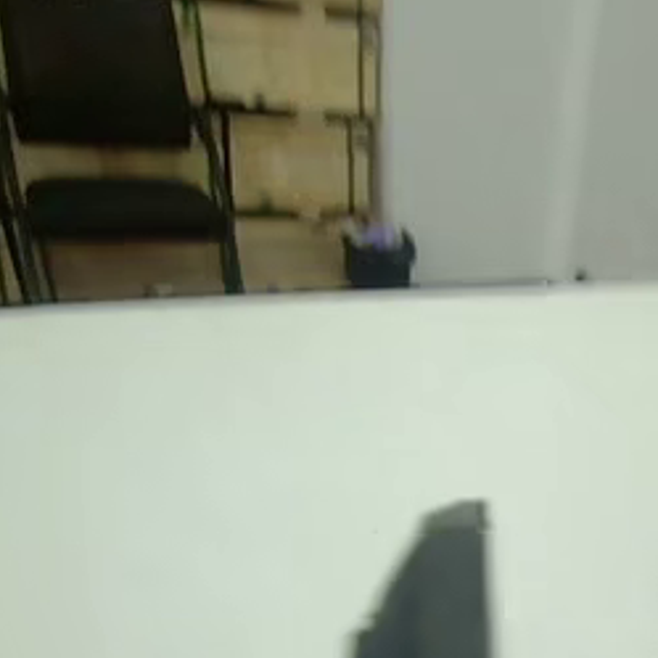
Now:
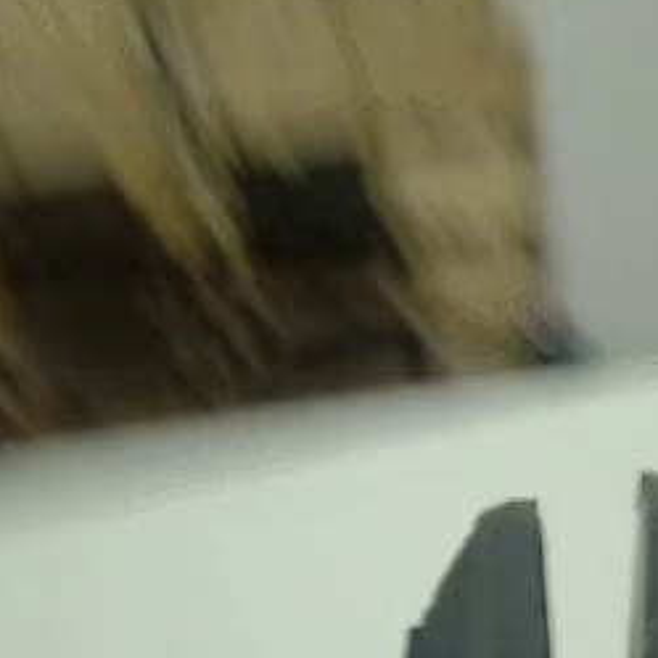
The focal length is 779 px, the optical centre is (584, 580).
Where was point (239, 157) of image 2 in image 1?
out of view
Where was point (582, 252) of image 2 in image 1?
[424, 162]
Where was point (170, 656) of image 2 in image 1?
out of view
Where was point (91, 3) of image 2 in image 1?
out of view
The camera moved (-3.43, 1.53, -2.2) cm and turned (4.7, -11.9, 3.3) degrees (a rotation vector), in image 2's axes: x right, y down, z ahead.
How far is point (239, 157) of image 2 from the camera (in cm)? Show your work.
In image 1: out of view, so can't triangulate
Estimated depth ≈ 207.6 cm
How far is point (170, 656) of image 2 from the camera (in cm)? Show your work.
In image 1: out of view, so can't triangulate
Estimated depth ≈ 35.7 cm
